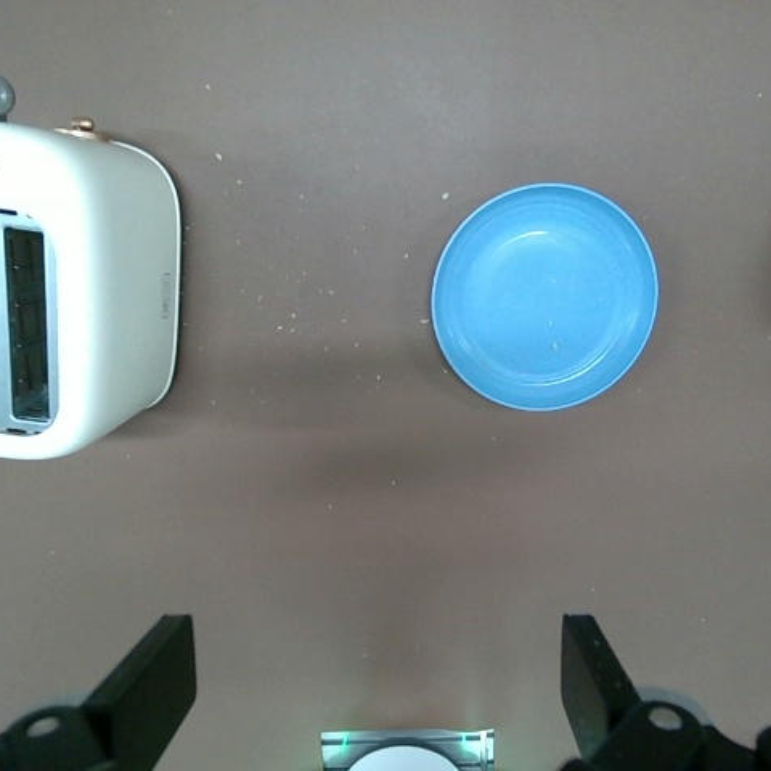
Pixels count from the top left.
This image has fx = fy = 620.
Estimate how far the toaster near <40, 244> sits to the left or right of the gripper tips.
Left: 25.2 cm
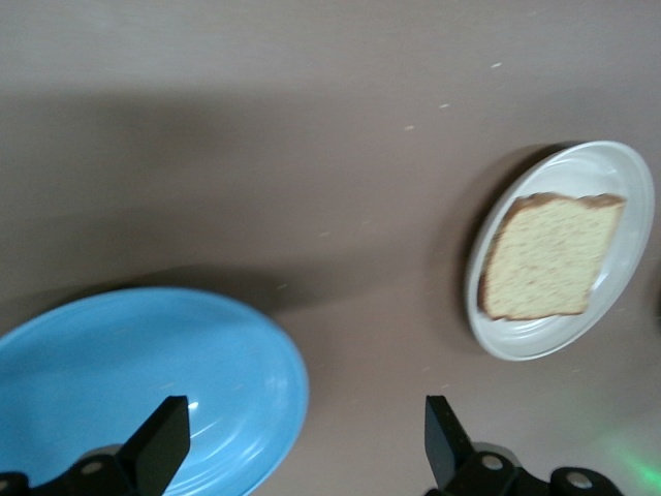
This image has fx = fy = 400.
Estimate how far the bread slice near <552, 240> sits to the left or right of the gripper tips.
Right: 18.9 cm
